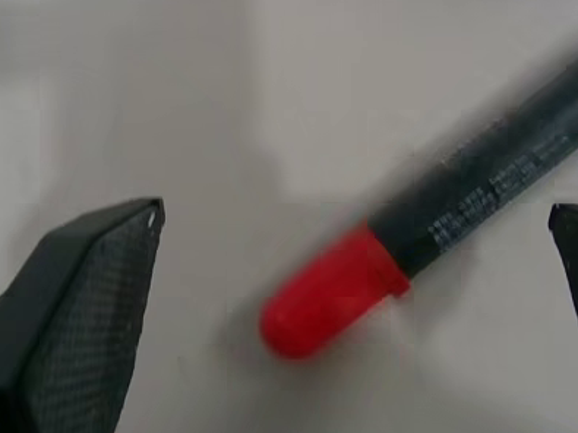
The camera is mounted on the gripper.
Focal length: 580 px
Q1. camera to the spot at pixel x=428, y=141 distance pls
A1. 16cm

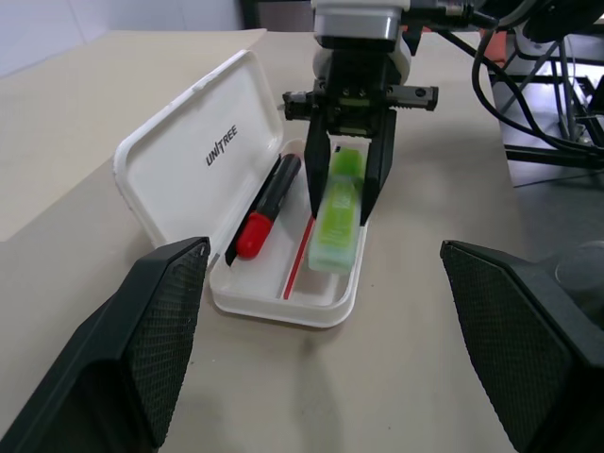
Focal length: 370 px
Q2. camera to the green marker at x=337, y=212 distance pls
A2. 22cm

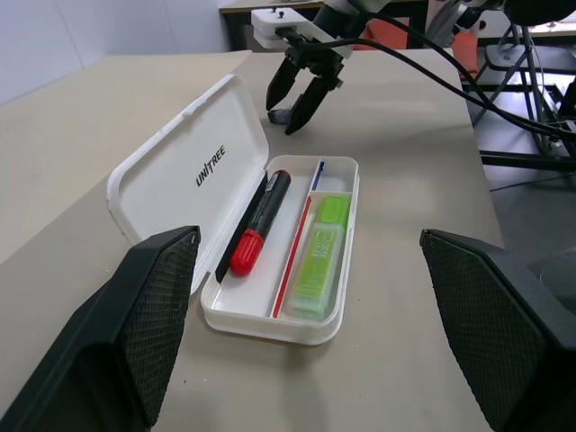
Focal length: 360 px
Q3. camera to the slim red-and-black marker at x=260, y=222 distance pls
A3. 28cm

